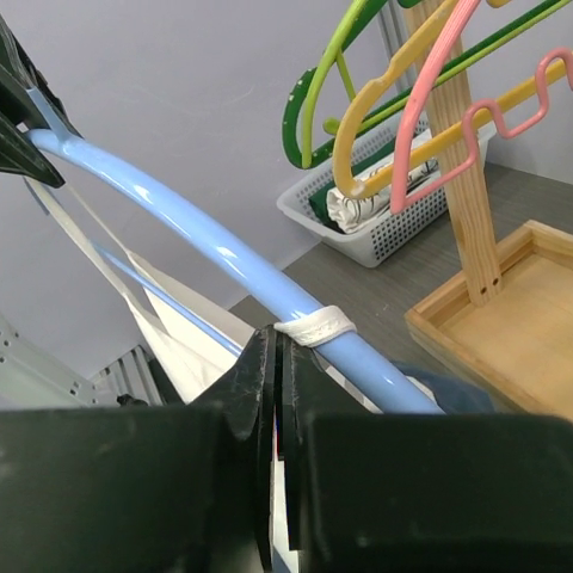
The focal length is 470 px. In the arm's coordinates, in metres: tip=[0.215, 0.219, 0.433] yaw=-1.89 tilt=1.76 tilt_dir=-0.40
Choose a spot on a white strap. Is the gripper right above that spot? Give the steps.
White strap: pixel (327, 322)
Spot straight below the gripper: (281, 342)
Gap right in the image ≈ 0.020 m
Gap up in the image ≈ -0.013 m, ignoring height (the point only appears above the landing spot because of the viewpoint)
Image right, in the arm's axes = (cos(yaw), sin(yaw)) = (cos(-1.89), sin(-1.89)) = (-0.314, -0.949)
Image up, in the arm's axes = (-sin(yaw), cos(yaw)) = (0.949, -0.314)
Move = gap right × image right + gap up × image up = 0.020 × (-0.314, -0.949) + (-0.013) × (0.949, -0.314) = (-0.019, -0.015) m
Target = tip + move = (0.215, 0.219) + (-0.019, -0.015) = (0.196, 0.204) m
Length of the move = √((-0.019)² + (-0.015)²) = 0.024 m
Lined up (within 0.02 m)? 0.024 ≥ 0.02, so no
